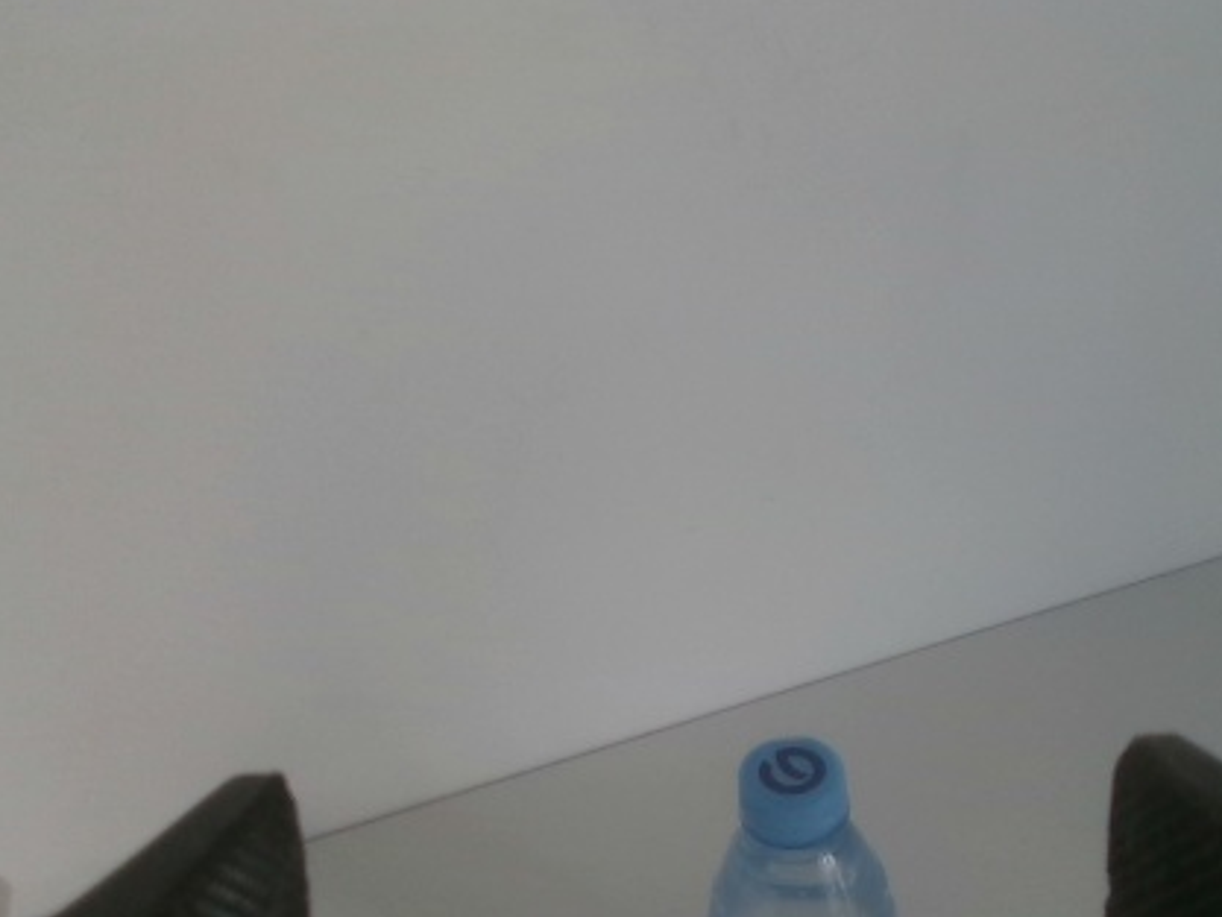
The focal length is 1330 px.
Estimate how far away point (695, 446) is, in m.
0.596
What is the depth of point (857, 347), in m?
0.601
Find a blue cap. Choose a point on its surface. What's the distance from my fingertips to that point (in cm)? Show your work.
Where the fingertips would meet: pixel (723, 855), depth ~ 11.9 cm
Blue cap: pixel (792, 783), depth ~ 38.4 cm
Forward = object depth - fingertip depth = 38.4 - 11.9 = 26.5 cm
Right of the fingertips ~ 2.9 cm
Down from the fingertips ~ 4.8 cm
Total distance = sqrt(forward**2 + right**2 + down**2) = sqrt(26.5**2 + 2.9**2 + 4.8**2) = 27.1 cm
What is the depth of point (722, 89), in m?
0.521
